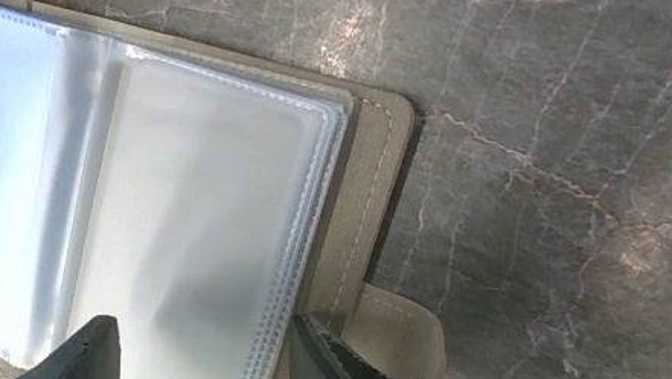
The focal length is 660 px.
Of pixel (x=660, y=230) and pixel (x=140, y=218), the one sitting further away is pixel (x=140, y=218).
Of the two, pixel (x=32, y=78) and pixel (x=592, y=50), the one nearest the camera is pixel (x=592, y=50).
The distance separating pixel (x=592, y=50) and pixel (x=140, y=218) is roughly 101 mm.
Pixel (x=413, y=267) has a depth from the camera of 147 mm.
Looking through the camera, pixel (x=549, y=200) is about 139 mm away.
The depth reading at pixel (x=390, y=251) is 149 mm.
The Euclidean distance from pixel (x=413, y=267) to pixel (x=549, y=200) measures 30 mm.
